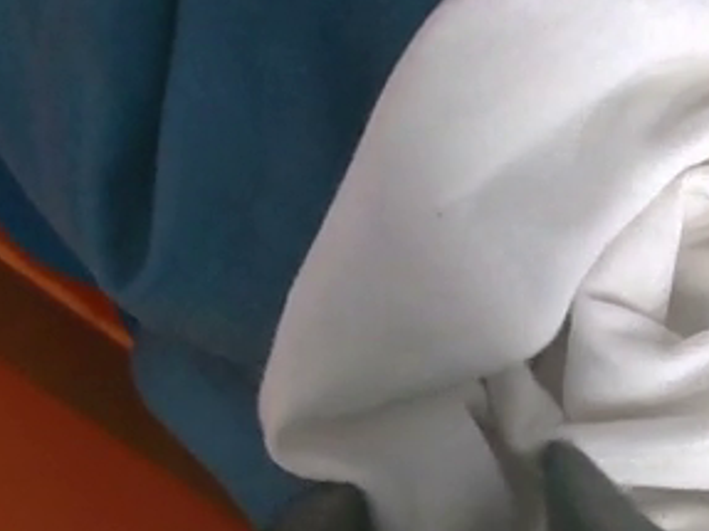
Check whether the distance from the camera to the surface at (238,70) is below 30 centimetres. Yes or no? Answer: Yes.
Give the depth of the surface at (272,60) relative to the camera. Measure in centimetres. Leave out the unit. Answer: 13.8
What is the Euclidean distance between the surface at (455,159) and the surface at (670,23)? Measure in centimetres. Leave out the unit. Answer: 3.4
